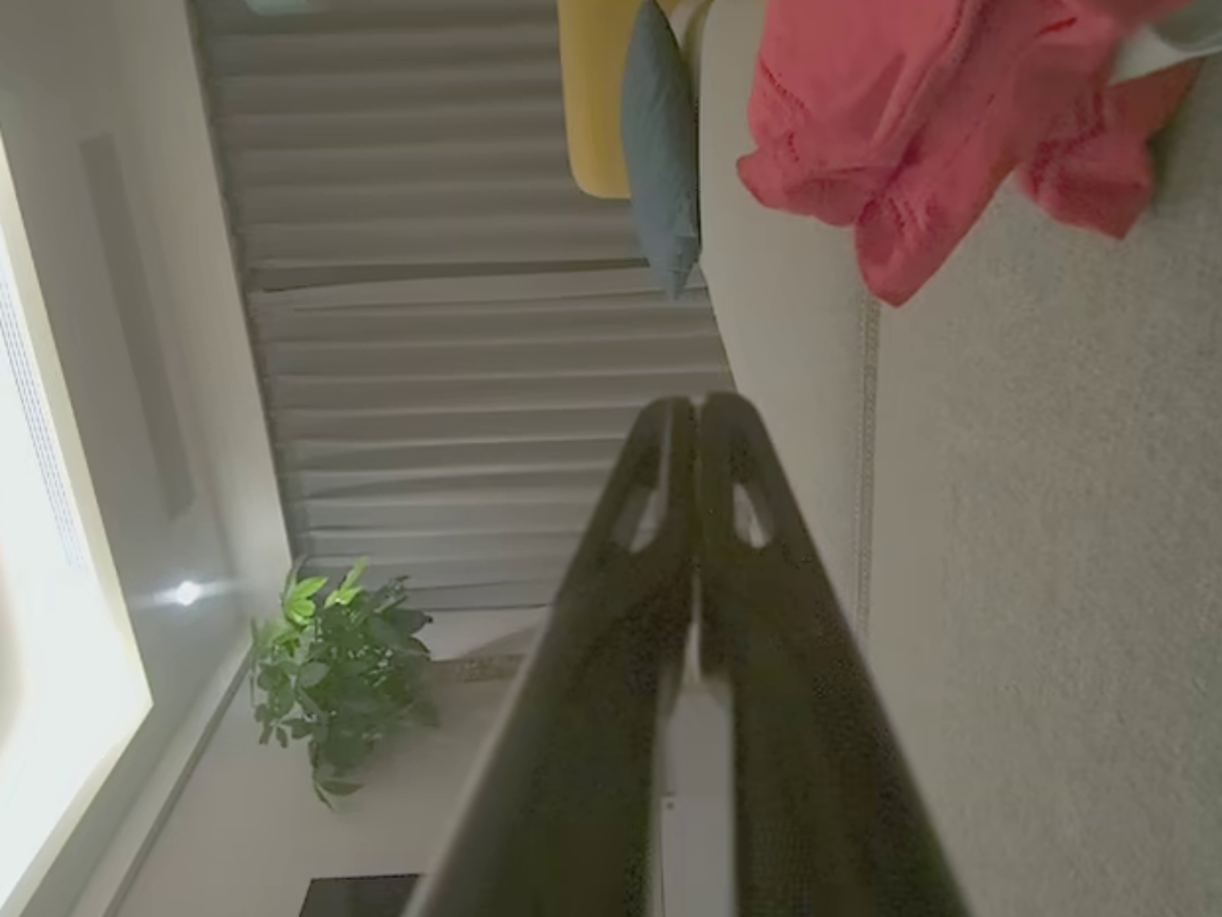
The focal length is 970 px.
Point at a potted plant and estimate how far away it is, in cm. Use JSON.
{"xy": [341, 658], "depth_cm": 358.0}
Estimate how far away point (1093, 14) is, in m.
0.14
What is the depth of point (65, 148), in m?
3.30
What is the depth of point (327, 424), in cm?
419.4
